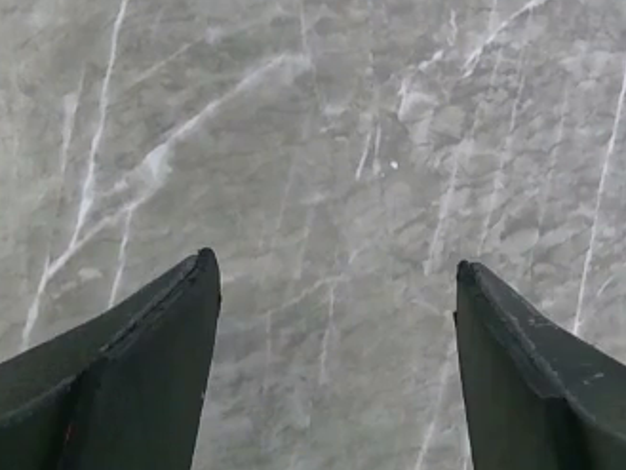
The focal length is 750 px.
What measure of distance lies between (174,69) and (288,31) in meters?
0.060

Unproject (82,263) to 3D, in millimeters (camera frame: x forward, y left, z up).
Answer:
(326, 98, -12)

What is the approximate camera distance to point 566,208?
427 millimetres

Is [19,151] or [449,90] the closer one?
[19,151]

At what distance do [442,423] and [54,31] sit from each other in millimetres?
269

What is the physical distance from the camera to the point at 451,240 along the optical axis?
0.397 m

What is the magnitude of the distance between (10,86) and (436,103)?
20.8 cm

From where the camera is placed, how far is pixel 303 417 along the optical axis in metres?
0.365

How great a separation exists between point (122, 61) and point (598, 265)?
11.49 inches

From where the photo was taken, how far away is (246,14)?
1.157 feet

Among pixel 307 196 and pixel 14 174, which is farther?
pixel 307 196

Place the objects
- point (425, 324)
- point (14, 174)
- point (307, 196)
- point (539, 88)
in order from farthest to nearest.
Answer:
1. point (539, 88)
2. point (425, 324)
3. point (307, 196)
4. point (14, 174)

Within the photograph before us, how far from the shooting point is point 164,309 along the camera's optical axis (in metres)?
0.114

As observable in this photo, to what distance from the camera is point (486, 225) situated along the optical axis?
405 mm

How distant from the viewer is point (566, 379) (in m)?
0.087

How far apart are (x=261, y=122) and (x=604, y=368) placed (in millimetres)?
280

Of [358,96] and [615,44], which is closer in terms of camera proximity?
[358,96]

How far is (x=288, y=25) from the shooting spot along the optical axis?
1.184 feet

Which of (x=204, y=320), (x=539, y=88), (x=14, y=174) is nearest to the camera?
(x=204, y=320)

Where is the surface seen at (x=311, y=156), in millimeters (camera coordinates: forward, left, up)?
(366, 1, 39)

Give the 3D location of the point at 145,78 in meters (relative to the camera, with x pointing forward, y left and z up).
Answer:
(0.335, 0.075, 0.070)

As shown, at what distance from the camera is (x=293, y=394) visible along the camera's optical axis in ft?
1.193

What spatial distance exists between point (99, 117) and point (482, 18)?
21.4 centimetres
